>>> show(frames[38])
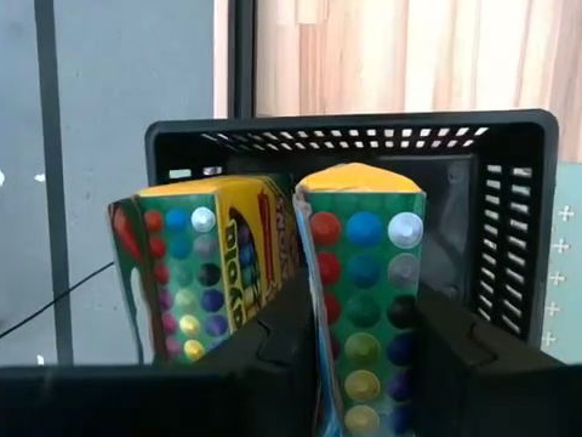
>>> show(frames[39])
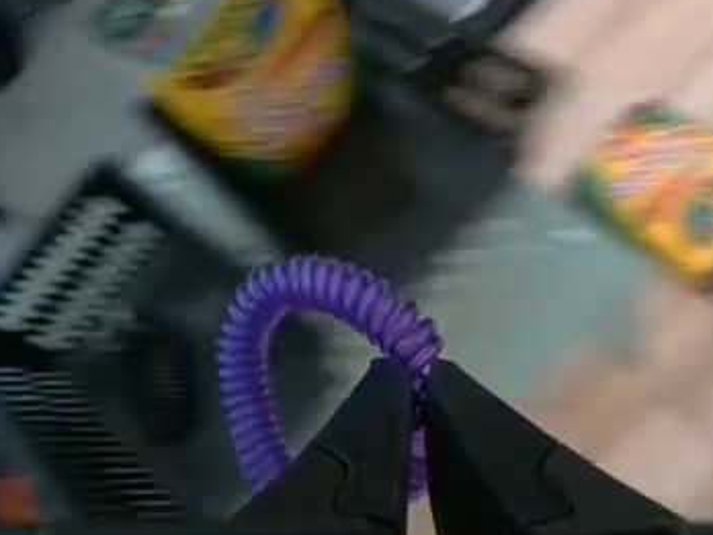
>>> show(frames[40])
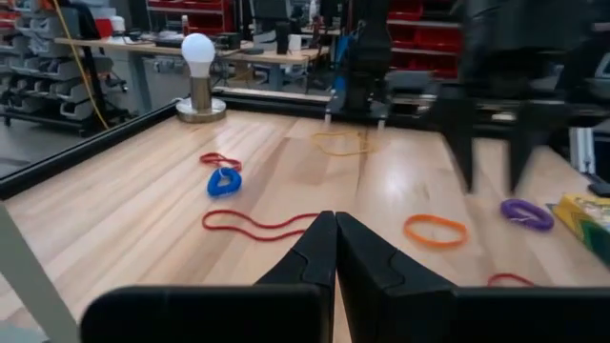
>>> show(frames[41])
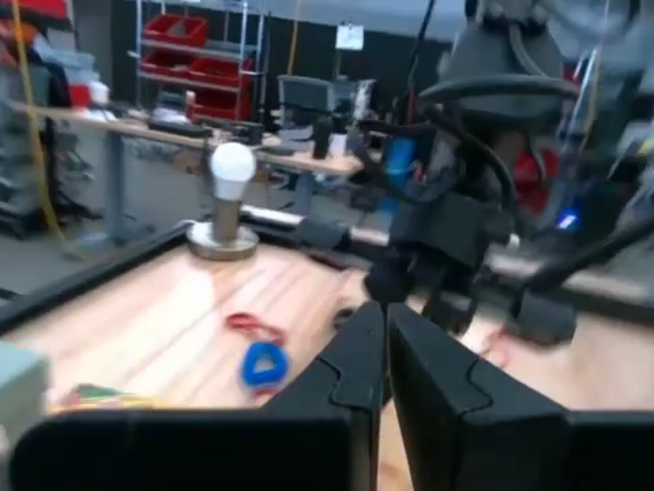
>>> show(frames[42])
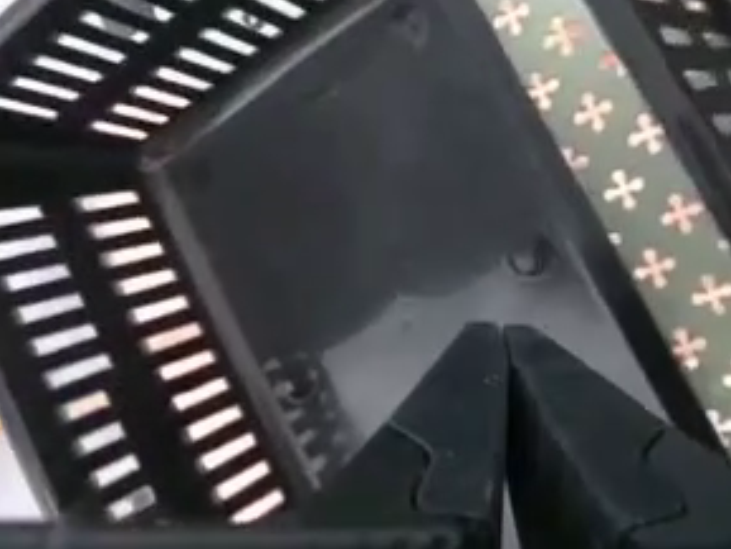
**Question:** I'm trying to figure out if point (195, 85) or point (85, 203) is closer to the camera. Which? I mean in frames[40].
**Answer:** Point (85, 203) is closest.

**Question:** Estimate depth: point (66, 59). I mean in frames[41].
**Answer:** I'd estimate 2293 millimetres.

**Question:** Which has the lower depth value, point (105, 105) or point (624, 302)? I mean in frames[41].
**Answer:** Going with point (624, 302).

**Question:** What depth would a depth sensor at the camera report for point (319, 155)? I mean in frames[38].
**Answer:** Looks like 200 millimetres.

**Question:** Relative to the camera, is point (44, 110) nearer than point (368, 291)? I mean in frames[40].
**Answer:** no

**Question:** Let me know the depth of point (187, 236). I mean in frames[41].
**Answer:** Roughly 653 millimetres from the viewpoint.

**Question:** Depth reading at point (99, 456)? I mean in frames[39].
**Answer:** 289 millimetres, roughly.

